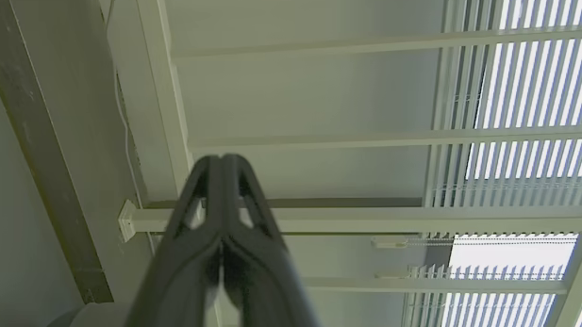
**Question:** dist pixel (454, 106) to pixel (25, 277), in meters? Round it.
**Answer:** About 0.89 m

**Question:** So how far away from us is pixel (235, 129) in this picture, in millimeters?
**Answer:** About 1143 mm

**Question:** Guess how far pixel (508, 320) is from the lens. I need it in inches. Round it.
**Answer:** About 50 in

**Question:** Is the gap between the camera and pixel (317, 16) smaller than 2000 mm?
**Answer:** Yes

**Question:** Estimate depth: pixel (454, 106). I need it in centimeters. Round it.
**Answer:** About 100 cm

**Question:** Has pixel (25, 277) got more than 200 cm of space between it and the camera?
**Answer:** No

